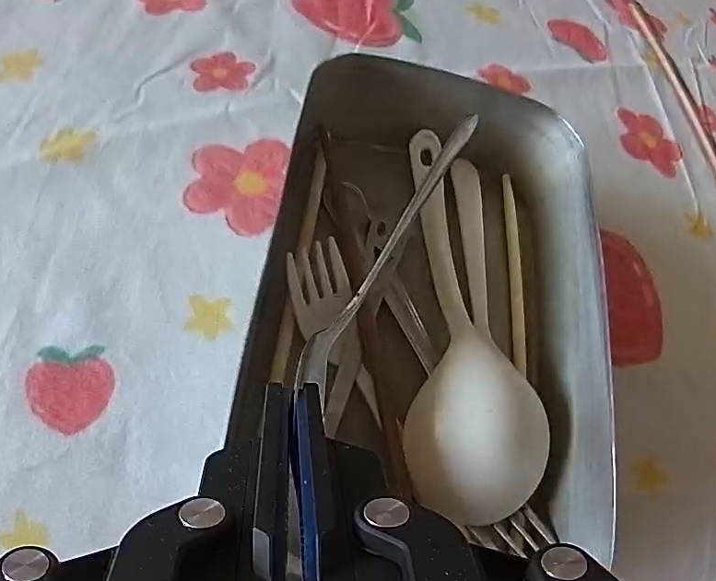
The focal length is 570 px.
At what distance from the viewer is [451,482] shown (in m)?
0.18

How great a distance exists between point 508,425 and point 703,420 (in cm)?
14.1

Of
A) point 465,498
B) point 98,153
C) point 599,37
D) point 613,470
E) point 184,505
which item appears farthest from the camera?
point 599,37

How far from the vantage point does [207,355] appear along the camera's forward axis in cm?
20.8

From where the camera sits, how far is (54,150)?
0.23 m

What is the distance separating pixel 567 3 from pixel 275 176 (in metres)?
0.31

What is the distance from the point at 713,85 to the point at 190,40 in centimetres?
42.5

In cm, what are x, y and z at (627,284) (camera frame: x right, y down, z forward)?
(13.9, -0.1, 26.9)

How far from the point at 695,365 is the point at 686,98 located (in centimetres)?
23.4

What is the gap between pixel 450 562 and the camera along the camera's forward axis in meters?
0.07

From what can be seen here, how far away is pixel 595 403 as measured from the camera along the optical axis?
0.593 feet

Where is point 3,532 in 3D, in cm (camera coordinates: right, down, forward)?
(-12.2, 8.9, 15.9)

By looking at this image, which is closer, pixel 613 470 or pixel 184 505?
pixel 184 505

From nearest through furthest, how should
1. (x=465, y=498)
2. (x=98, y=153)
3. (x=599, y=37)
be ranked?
1. (x=465, y=498)
2. (x=98, y=153)
3. (x=599, y=37)

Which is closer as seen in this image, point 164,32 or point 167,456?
point 167,456

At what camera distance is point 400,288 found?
23.5 cm

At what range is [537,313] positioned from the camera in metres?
0.24

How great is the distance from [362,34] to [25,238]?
22.2cm

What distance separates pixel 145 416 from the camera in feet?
0.63

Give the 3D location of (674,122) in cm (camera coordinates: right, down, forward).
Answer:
(23.3, -11.7, 35.2)

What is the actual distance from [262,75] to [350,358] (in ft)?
0.53

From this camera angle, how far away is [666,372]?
25.1cm

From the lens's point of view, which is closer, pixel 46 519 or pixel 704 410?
pixel 46 519
